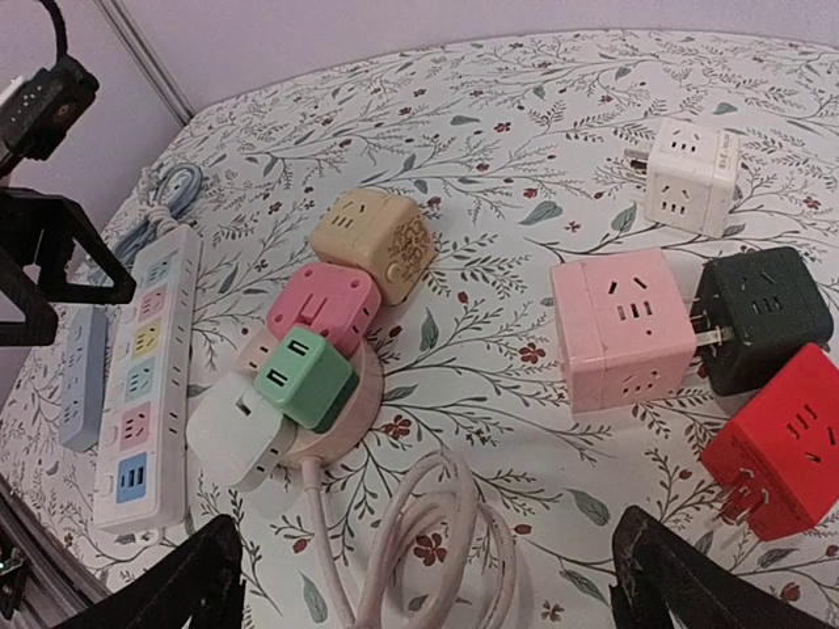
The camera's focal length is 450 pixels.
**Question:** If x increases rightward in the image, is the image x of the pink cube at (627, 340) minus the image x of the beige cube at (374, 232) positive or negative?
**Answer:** positive

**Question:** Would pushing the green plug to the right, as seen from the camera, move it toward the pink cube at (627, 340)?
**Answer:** yes

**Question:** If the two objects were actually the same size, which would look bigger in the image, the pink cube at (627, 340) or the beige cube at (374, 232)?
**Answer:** the pink cube

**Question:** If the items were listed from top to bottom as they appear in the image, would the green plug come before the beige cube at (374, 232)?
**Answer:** no

